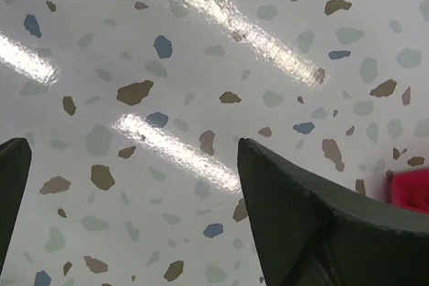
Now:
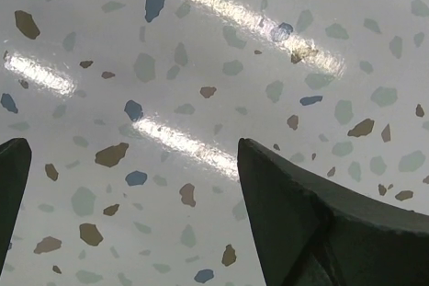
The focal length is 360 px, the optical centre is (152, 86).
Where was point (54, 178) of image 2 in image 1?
[71, 113]
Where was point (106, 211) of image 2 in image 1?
[121, 154]
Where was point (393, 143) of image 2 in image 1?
[412, 106]
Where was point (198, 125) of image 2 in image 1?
[226, 69]
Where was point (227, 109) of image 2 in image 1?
[256, 55]
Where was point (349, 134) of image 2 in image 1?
[371, 94]
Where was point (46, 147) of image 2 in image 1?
[66, 78]
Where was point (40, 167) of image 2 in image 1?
[58, 100]
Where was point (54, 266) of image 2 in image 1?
[60, 209]
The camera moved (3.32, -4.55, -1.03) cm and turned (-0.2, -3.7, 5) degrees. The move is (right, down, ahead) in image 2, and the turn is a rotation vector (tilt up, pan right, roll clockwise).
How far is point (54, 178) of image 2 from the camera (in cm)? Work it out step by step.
Same point in image 1: (71, 113)
Lens distortion: small
Corrected for the turn = (71, 113) rotated by (0.2, 3.7, -5) degrees = (98, 117)
Parallax in y = 117 − 178 = -61 px
Pixels from centre = 117 − 86 = 31 px
Depth = (focal length × move down − pixels from centre × move ahead) ÷ parallax = (360 × (-4.55) − 31 × (-1.03)) ÷ (-61) = (-1638 − (-31.93)) ÷ (-61) = -1606.07 ÷ (-61) = 26.3 cm
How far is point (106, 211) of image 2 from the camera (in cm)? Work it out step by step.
Same point in image 1: (121, 154)
Lens distortion: small
Corrected for the turn = (121, 154) rotated by (0.2, 3.7, -5) degrees = (150, 154)
Parallax in y = 154 − 211 = -57 px
Pixels from centre = 154 − 86 = 68 px
Depth = (focal length × move down − pixels from centre × move ahead) ÷ parallax = (360 × (-4.55) − 68 × (-1.03)) ÷ (-57) = (-1638 − (-70.04)) ÷ (-57) = -1567.96 ÷ (-57) = 27.5 cm
